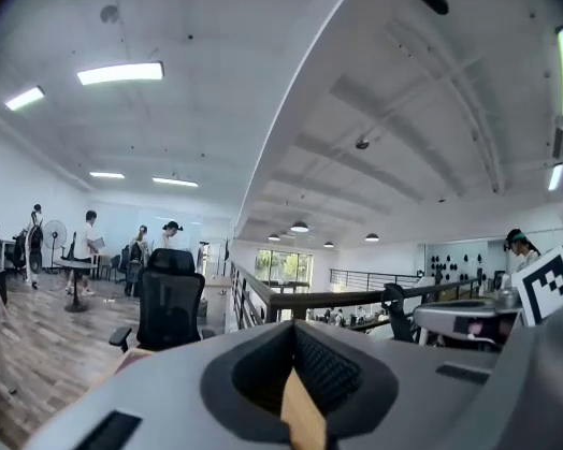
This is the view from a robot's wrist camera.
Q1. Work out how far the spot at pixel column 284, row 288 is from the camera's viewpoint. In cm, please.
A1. 784.2

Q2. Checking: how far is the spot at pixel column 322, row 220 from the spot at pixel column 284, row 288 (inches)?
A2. 154.2

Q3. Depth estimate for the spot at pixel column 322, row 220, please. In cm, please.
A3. 720.9

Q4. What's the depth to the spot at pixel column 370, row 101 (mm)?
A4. 1976

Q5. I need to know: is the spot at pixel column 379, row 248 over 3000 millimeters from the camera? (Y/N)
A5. Y.

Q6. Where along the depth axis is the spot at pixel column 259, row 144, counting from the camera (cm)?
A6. 355.5

